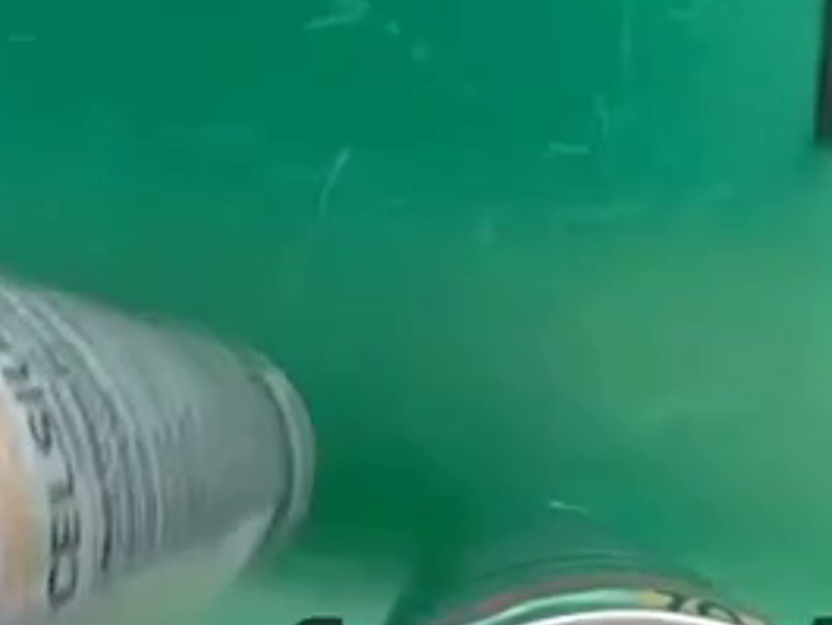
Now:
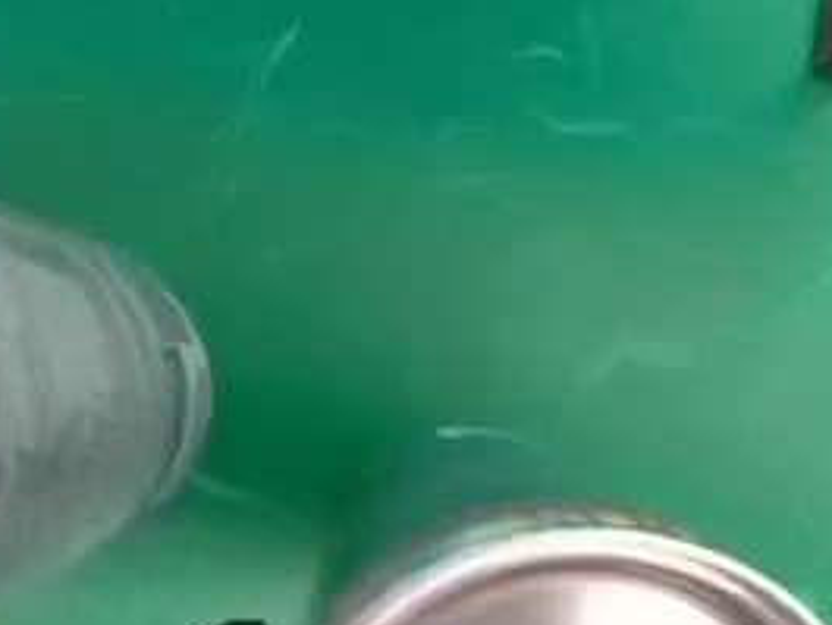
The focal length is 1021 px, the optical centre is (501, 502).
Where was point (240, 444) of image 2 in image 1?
[332, 517]
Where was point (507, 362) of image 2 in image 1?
[563, 424]
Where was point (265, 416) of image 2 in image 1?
[352, 490]
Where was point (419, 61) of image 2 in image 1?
[462, 166]
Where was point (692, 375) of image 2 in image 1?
[734, 420]
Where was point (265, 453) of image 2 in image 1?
[354, 523]
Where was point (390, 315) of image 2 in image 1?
[455, 392]
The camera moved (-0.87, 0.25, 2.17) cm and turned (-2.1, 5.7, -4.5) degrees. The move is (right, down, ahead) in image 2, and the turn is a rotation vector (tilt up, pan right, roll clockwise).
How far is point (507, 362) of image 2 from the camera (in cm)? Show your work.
In image 1: (563, 424)
Lens distortion: small
With the camera's turn undone = (563, 424) rotated by (2.1, -5.7, 4.5) degrees = (469, 388)
Disparity in x = 469 - 507 = -38 px
Pixels from centre = 469 - 501 = -32 px
Depth = (focal length * move right - pixels from centre * move ahead) / disparity = (1021 * (-0.87) - (-32) * 2.17) / (-38) = (-888.27 - (-69.44)) / (-38) = -818.83 / (-38) = 21.5 cm
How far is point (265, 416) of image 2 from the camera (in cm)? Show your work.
In image 1: (352, 490)
Lens distortion: small
With the camera's turn undone = (352, 490) rotated by (2.1, -5.7, 4.5) degrees = (249, 436)
Disparity in y = 436 - 416 = 20 px
Pixels from centre = 436 - 502 = -66 px
Depth = (focal length * move down - pixels from centre * move ahead) / disparity = (1021 * 0.25 - (-66) * 2.17) / 20 = (255.25 - (-143.22)) / 20 = 398.47 / 20 = 19.9 cm
